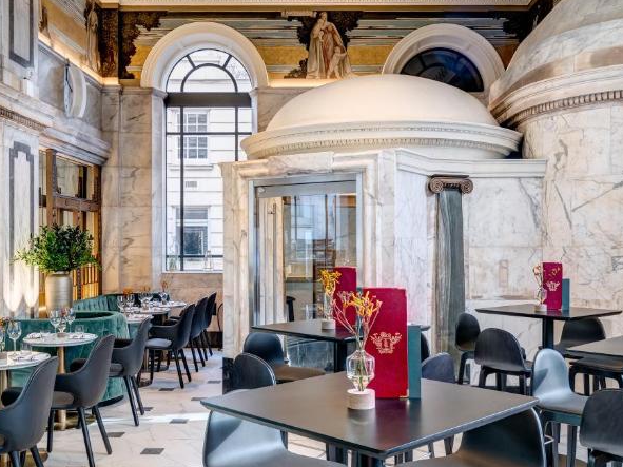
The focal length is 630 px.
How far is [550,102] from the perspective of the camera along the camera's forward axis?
20.7 ft

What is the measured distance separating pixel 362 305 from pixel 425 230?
3657mm

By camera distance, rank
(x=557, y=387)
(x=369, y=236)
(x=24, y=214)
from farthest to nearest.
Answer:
1. (x=24, y=214)
2. (x=369, y=236)
3. (x=557, y=387)

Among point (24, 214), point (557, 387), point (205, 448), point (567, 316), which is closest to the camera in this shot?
point (205, 448)

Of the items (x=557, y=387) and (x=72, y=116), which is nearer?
(x=557, y=387)

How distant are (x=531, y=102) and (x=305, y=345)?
341 cm

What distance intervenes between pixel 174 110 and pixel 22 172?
432 centimetres

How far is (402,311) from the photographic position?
99.0 inches

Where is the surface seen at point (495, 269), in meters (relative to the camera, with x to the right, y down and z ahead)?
(1.87, 0.36, 6.35)

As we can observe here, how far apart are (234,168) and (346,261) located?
1595 millimetres

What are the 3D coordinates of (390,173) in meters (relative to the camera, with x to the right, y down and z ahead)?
(0.69, -0.52, 5.52)

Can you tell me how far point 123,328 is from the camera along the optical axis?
21.7 feet

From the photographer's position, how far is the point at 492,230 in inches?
250

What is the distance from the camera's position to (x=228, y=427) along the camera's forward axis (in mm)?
2596

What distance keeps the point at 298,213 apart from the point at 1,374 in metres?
2.81

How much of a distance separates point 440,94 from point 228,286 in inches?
122

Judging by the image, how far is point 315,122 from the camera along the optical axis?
21.6ft

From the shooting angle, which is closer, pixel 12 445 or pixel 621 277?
pixel 12 445

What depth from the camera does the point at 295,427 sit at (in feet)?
6.83

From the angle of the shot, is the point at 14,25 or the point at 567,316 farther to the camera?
the point at 14,25

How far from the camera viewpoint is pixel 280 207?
6.15 metres

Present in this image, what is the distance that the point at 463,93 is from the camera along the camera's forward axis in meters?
7.32

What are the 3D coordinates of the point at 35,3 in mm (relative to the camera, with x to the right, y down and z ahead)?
(-3012, -2509, 7001)
